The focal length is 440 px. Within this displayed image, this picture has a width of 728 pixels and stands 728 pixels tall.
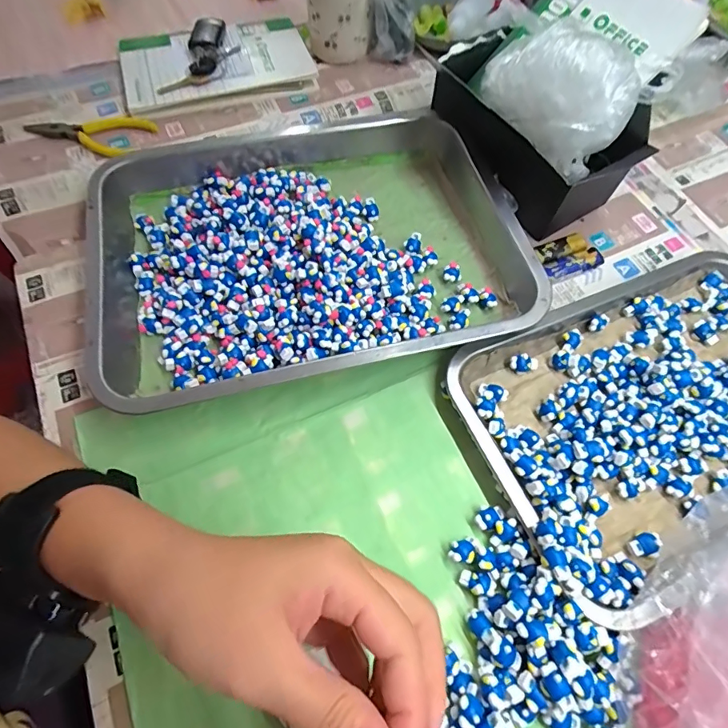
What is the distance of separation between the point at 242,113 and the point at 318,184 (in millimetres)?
138

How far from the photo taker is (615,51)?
1.043ft

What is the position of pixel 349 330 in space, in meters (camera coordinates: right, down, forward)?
(-0.012, -0.027, 0.349)

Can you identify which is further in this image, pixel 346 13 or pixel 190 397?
pixel 346 13

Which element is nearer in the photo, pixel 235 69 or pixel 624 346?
pixel 624 346

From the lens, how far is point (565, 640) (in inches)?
10.08

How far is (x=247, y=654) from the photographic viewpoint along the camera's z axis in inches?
6.27

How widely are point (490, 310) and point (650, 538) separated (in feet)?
0.667

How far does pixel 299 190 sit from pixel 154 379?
21.4cm

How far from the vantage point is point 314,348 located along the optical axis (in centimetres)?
33.4

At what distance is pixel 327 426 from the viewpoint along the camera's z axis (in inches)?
13.26

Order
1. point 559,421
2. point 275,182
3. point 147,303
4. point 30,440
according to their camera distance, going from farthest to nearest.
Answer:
1. point 275,182
2. point 147,303
3. point 559,421
4. point 30,440

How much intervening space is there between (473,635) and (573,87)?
0.387 m

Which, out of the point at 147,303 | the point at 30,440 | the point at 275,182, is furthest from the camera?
the point at 275,182

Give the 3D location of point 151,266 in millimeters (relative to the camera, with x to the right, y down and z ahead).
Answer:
(-188, -87, 393)

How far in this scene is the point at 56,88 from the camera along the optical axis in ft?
1.720

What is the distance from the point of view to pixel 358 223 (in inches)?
16.45

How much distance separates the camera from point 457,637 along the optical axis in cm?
27.6

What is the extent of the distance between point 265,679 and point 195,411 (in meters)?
0.215

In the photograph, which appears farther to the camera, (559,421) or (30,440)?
(559,421)

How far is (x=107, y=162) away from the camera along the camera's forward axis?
1.385 feet

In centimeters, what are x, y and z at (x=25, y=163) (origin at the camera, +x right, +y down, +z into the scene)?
(-34.2, -20.2, 44.8)

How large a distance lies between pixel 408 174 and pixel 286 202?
13.9cm
